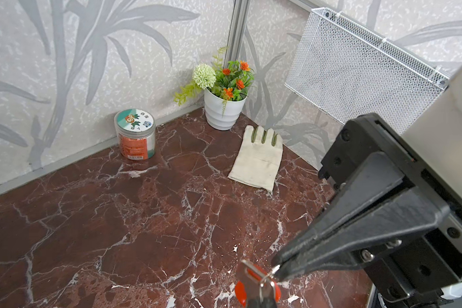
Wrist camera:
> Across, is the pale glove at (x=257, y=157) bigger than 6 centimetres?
Yes
